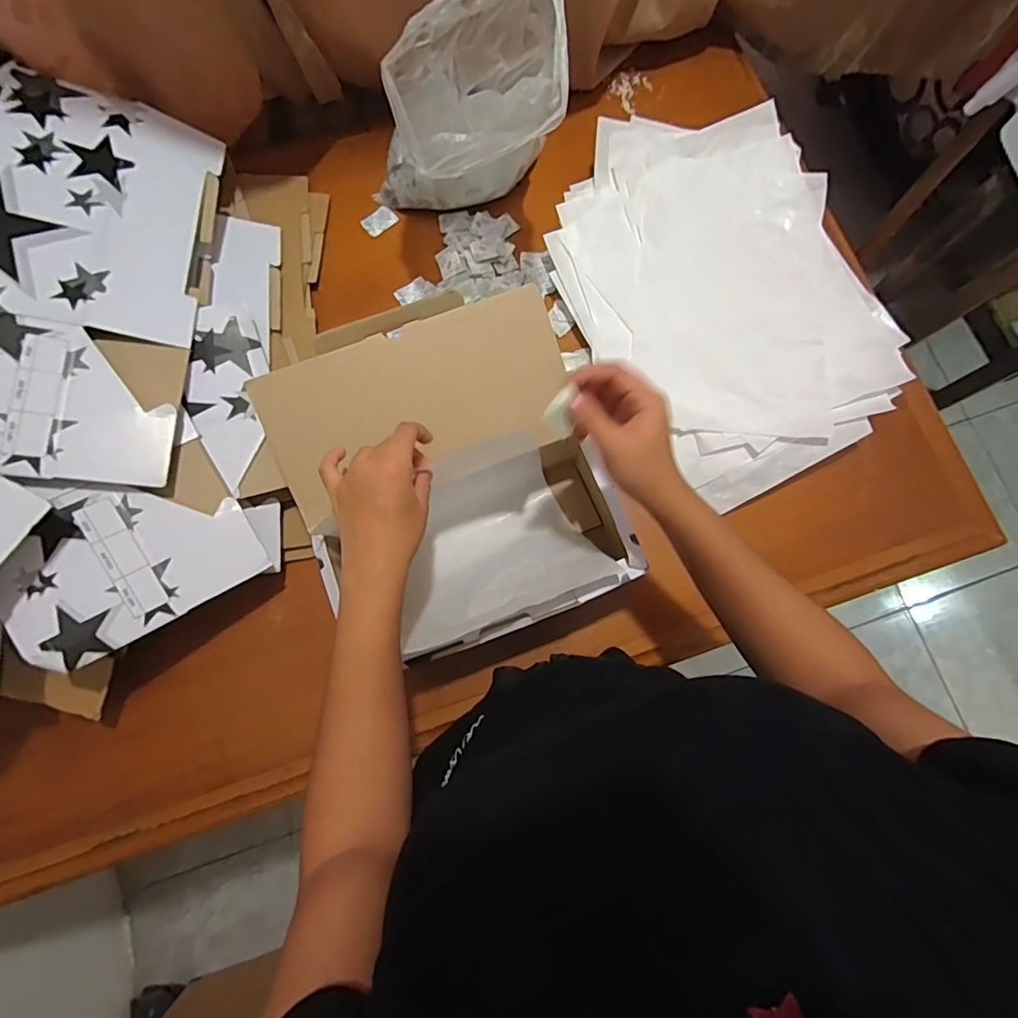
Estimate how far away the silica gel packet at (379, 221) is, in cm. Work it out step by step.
Edge pixels: (365, 232), (393, 211)
True span ~ 4.5 cm
Apparent span = sqrt((393 - 365)**2 + (232 - 211)**2) = 35 px
Focal length ~ 510 px
Depth = focal length * true span / apparent span = 510 * 4.5 / 35 = 65.6 cm
